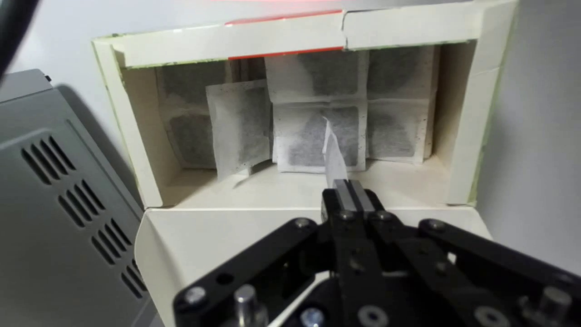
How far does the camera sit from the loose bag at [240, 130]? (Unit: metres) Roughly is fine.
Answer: 0.28
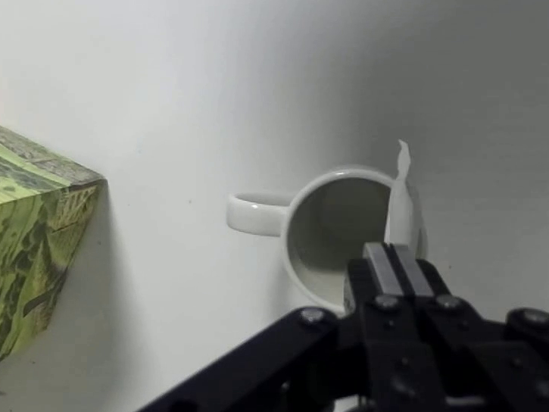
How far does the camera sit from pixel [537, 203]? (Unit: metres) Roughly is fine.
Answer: 0.34
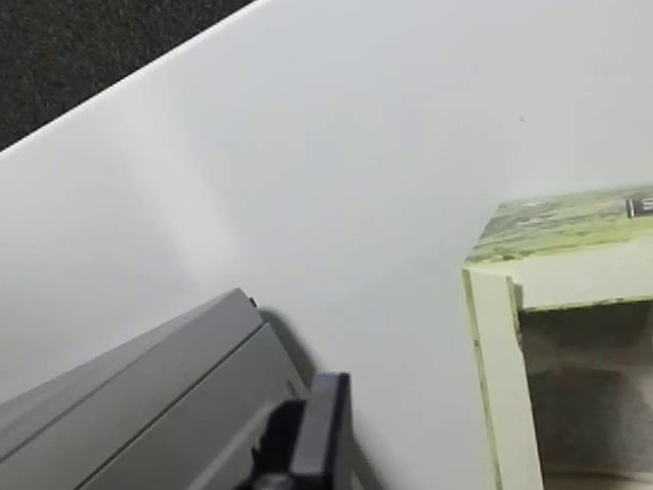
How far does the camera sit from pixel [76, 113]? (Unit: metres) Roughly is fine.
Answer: 0.47
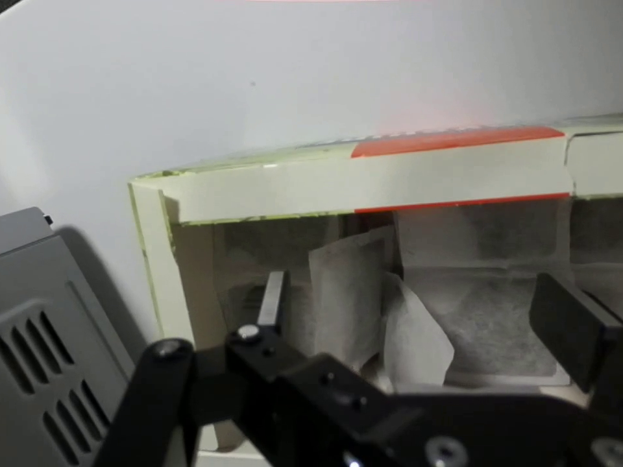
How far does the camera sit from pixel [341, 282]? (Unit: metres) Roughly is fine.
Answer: 0.23
